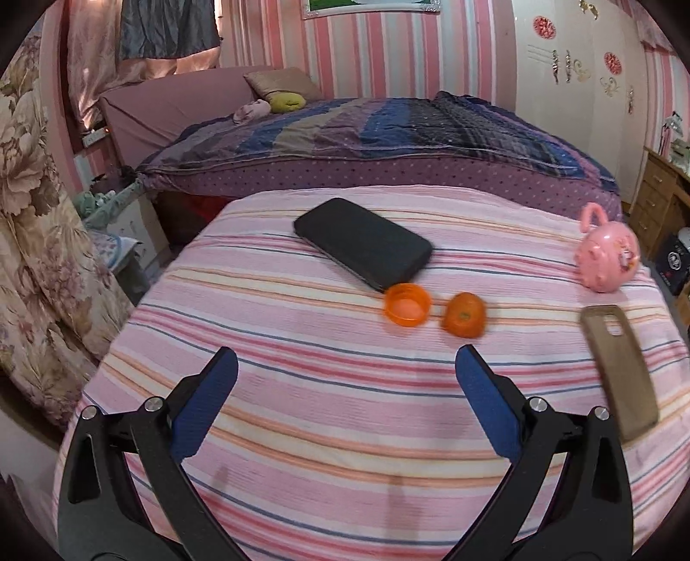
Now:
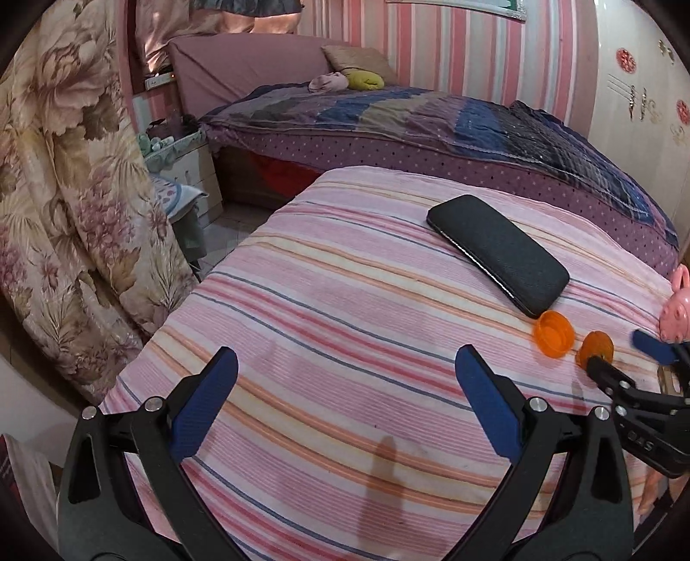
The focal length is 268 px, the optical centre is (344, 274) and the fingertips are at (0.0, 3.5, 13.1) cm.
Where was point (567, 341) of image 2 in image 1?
[424, 308]
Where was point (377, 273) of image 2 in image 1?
[245, 282]
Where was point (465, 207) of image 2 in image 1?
[328, 210]
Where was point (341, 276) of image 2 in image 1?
[218, 290]
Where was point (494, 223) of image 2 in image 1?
[354, 217]
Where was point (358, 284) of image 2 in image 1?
[231, 294]
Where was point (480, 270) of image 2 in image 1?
[334, 262]
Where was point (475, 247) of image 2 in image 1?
[331, 243]
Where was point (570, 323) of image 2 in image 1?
[427, 291]
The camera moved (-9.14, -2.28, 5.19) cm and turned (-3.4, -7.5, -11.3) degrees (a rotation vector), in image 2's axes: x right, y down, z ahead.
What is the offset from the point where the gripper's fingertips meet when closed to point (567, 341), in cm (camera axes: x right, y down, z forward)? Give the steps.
Same point in image 1: (424, 308)
Lens distortion: too large to triangulate
Depth by eye ≈ 15.5 cm
Right of the camera ≈ 18.1 cm
Down from the camera ≈ 5.4 cm
From the fingertips = (right, down, depth) - fingertips = (18.1, 5.4, 15.5) - (0.0, 3.5, 13.1) = (18.1, 1.9, 2.4) cm
Is that point where the fingertips would close? no
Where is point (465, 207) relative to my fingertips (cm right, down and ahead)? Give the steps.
Same point in image 1: (328, 210)
Lens distortion: too large to triangulate
Depth by eye ≈ 25.9 cm
Right of the camera ≈ 13.0 cm
Down from the camera ≈ -7.2 cm
From the fingertips = (right, down, depth) - fingertips = (13.0, -7.2, 25.9) - (0.0, 3.5, 13.1) = (13.0, -10.7, 12.8) cm
Is that point where the fingertips would close? no
